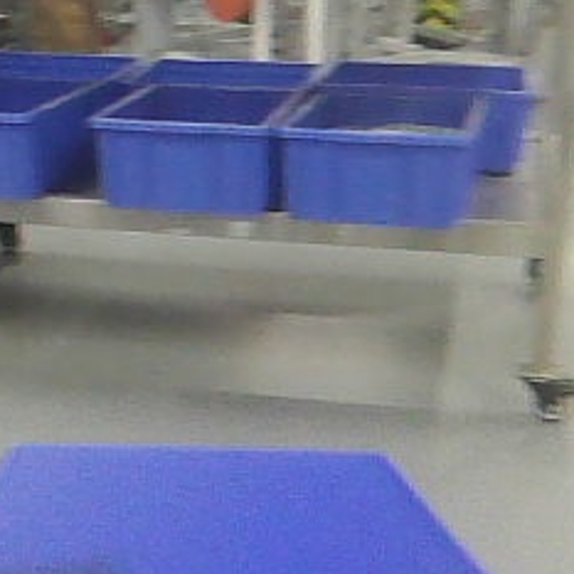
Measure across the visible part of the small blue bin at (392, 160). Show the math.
Actual size ~ 33.5 cm
Endpoints: (284, 160), (479, 160)
Size in pixels = 479 - 284 = 195 px
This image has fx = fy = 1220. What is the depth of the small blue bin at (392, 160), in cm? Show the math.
Depth = focal length * actual size / size in pixels = 1220 * 33.5 / 195 = 209.6 cm
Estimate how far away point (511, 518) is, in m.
2.04
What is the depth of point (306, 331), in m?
2.74
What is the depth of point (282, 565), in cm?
9.3
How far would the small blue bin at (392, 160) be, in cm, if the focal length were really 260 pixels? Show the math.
Depth = focal length * actual size / size in pixels = 260 * 33.5 / 195 = 44.7 cm
